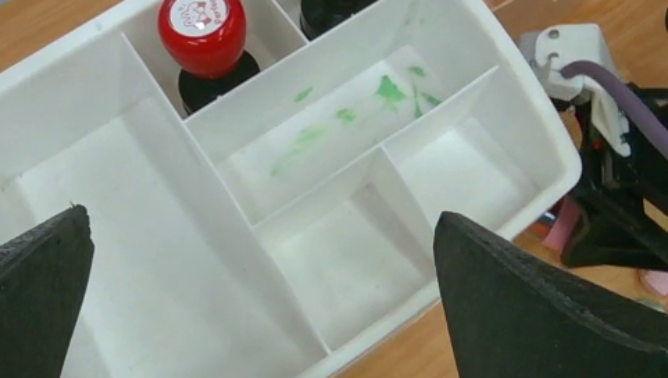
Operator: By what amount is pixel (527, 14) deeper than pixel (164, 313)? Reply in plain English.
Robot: My estimate is 0.241m.
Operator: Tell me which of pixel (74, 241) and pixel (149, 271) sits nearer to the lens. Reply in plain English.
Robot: It looks like pixel (74, 241) is nearer.
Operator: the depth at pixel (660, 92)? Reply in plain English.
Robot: 0.358m.
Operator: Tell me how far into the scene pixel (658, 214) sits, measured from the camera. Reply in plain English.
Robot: 0.405m from the camera.
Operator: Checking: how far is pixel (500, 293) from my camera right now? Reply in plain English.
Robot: 0.114m from the camera.
